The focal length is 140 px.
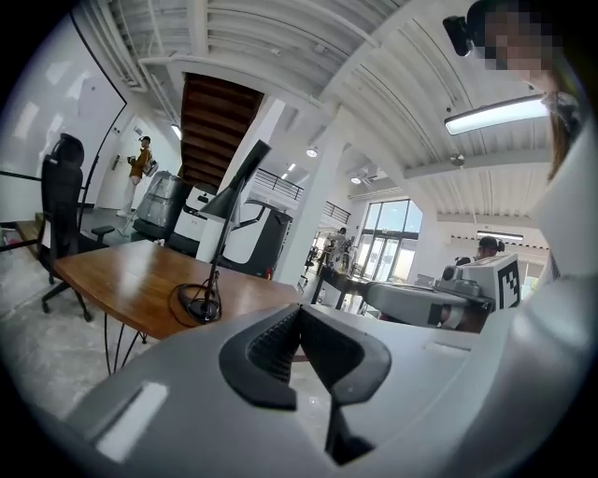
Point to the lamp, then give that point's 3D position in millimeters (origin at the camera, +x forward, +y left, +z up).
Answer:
(221, 233), at (352, 208, 9)

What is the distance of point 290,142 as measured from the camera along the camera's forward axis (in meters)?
5.660

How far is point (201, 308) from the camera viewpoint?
336 mm

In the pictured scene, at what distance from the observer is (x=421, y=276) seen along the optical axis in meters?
4.098

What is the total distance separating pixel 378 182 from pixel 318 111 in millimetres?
6246

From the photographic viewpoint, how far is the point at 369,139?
1704 millimetres

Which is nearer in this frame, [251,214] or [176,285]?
[176,285]

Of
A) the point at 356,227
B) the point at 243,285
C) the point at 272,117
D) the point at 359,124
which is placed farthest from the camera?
the point at 356,227

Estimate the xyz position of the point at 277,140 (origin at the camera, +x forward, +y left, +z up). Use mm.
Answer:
(5530, 994, 4315)

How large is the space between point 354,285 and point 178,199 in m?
2.902

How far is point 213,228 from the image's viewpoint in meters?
1.339

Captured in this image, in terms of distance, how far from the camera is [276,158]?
6282 mm

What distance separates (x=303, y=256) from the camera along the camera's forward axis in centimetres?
143.3

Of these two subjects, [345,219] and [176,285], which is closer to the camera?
[176,285]

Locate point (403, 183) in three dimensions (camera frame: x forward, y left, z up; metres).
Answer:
(2.139, -1.886, 0.979)

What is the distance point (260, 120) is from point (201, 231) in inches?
65.90

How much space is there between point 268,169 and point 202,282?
287.09 inches

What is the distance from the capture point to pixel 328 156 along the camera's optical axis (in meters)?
1.439
